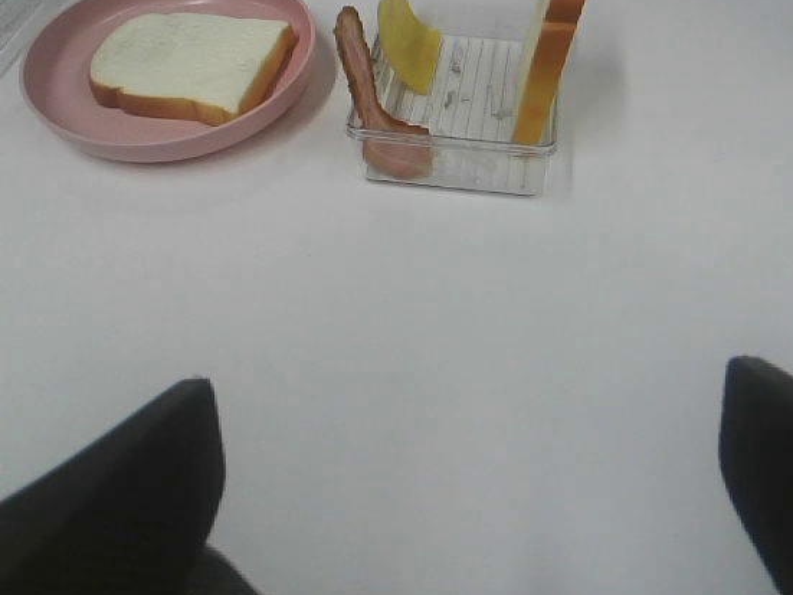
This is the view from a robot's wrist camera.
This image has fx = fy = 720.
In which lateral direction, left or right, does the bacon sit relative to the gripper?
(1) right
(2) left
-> 2
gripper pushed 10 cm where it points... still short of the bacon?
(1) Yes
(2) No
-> 1
